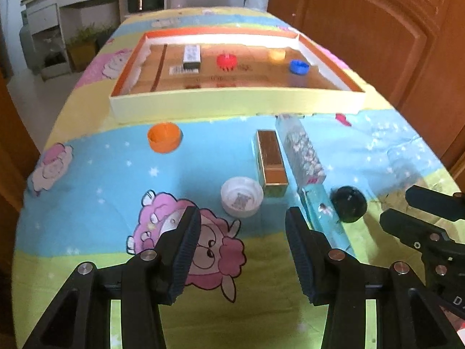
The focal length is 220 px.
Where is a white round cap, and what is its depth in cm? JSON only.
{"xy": [242, 196], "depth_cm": 16.0}
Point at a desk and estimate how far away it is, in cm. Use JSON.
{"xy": [111, 181], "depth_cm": 16.2}
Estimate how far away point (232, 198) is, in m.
0.16
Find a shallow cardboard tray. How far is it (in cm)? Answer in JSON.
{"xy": [234, 99], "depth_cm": 22.0}
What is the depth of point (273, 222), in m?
0.16
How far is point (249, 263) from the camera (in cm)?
13.6
